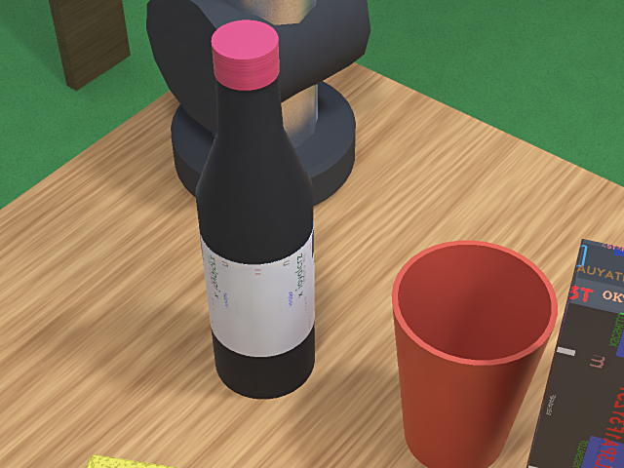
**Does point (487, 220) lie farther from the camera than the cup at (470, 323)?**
Yes

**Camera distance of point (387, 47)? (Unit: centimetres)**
244.2cm

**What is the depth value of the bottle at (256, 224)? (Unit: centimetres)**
52.8cm

